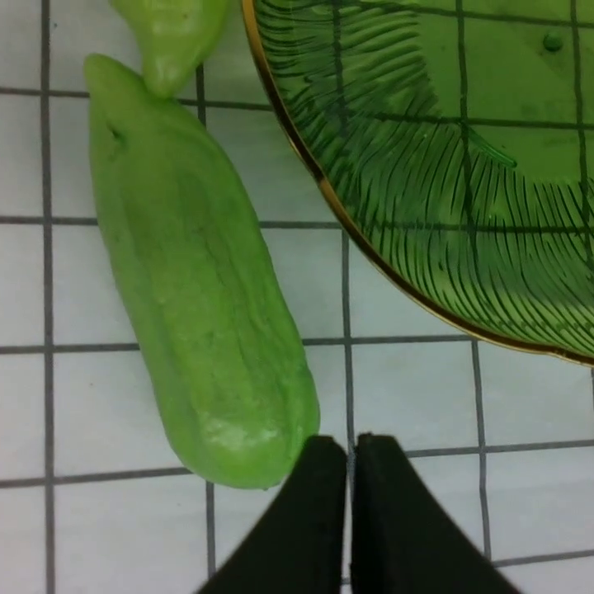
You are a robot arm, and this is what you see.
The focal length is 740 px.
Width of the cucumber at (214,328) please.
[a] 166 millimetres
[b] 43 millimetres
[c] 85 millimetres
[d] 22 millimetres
[b] 43 millimetres
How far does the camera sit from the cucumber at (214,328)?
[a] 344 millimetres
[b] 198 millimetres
[b] 198 millimetres
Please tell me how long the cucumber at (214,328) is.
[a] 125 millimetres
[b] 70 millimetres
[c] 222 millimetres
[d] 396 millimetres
[a] 125 millimetres
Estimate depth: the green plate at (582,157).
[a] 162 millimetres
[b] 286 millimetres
[b] 286 millimetres
